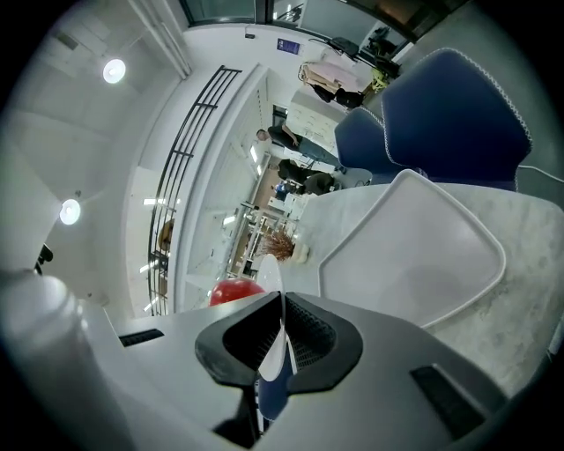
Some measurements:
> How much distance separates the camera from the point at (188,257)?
2.55m
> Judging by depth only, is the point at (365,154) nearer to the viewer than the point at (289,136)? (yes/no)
yes
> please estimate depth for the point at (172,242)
2.37m
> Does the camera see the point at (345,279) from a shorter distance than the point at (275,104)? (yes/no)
yes
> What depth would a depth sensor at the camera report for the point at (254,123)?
3.71m
